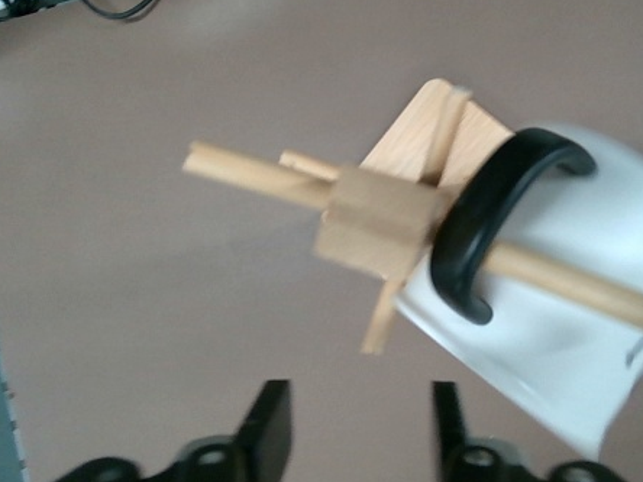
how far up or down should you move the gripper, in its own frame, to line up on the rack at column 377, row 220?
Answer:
The rack at column 377, row 220 is 6.4 centimetres up.
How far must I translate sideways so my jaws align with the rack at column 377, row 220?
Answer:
My estimate is 0.6 centimetres right.
